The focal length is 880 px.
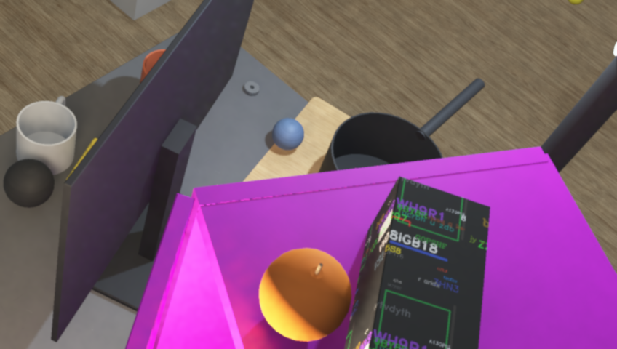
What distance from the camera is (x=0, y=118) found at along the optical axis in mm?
2323

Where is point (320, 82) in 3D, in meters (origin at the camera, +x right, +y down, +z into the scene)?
(0.037, -0.286, 2.720)

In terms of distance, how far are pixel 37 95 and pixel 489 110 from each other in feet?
4.61

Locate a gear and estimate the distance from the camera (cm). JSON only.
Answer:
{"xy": [251, 89], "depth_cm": 160.2}

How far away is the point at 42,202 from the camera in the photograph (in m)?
1.32

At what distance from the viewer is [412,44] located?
294.3cm

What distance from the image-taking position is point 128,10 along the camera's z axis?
265.3 cm

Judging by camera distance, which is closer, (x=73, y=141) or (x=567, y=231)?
(x=567, y=231)

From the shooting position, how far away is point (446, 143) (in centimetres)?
270.7

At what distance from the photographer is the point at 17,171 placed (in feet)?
4.25

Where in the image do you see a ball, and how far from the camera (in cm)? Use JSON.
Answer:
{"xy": [287, 134], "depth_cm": 150.6}

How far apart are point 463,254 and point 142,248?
32.17 inches

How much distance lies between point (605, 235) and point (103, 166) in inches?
82.00

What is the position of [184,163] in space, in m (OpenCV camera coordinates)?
(-0.170, -0.015, 1.199)

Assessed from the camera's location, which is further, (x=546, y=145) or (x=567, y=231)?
(x=546, y=145)

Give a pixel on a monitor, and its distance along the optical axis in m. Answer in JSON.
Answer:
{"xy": [142, 165], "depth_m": 1.079}

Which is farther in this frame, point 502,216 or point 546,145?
point 546,145

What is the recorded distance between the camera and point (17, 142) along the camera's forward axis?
136.3cm

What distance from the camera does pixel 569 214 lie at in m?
0.73

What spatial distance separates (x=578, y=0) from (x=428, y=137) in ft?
1.42
